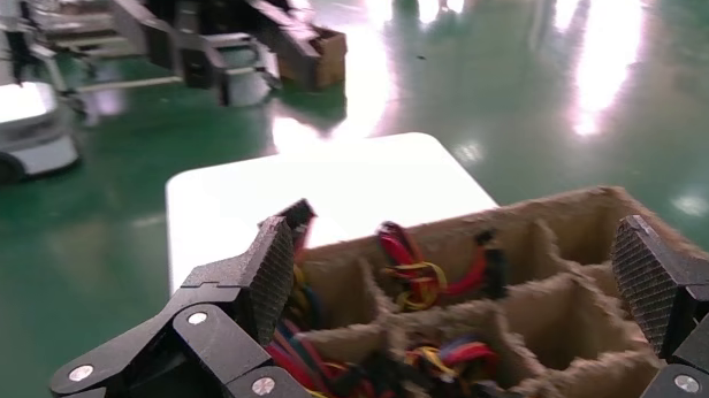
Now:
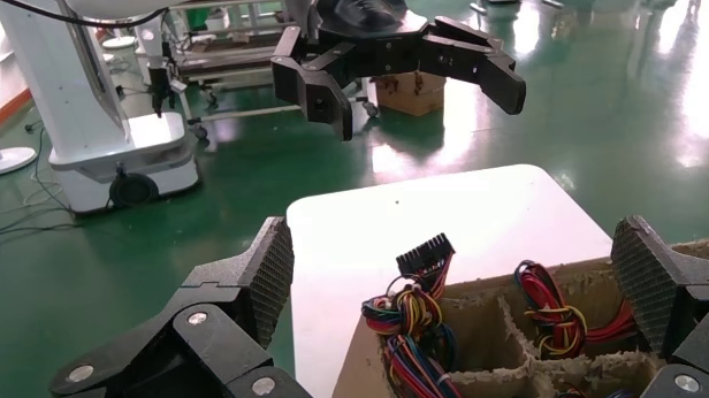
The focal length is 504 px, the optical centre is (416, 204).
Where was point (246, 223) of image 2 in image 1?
[136, 203]
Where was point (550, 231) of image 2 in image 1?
[438, 197]
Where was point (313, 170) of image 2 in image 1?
[209, 144]
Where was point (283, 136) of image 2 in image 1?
[175, 108]
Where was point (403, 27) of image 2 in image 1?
out of view
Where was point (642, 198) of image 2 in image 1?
[538, 165]
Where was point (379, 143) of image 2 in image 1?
[280, 115]
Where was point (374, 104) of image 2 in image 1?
[274, 74]
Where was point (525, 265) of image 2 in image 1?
[385, 226]
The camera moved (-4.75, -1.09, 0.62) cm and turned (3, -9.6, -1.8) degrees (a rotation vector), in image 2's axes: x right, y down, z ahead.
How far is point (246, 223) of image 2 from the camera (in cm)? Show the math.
Same point in image 1: (136, 203)
Lens distortion: small
Without the rotation = (136, 203) rotated by (-3, 9.6, 1.8) degrees = (238, 222)
Parallax in x = 238 - 246 = -8 px, too small to triangulate
Depth by eye: about 220.8 cm
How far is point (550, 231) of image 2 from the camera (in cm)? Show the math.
Same point in image 1: (438, 197)
Lens distortion: small
Without the rotation = (438, 197) rotated by (-3, 9.6, 1.8) degrees = (524, 226)
Parallax in x = 524 - 550 = -26 px
Pixels from centre = 524 - 416 = 108 px
Depth = (focal length * move right - pixels from centre * move ahead) / parallax = (504 * (-4.75) - 108 * 0.62) / (-26) = (-2394 - 66.96) / (-26) = -2460.96 / (-26) = 94.7 cm
